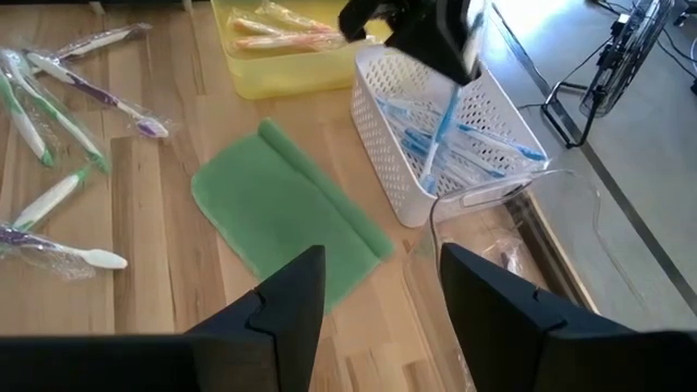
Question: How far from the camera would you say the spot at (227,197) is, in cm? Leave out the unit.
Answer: 34.8

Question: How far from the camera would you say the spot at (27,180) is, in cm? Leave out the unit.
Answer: 32.5

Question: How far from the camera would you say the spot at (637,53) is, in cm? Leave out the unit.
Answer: 142.8

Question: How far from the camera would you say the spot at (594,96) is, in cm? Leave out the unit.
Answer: 154.8

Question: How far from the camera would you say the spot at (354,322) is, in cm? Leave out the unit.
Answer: 31.9

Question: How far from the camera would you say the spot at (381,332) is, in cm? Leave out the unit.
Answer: 31.9

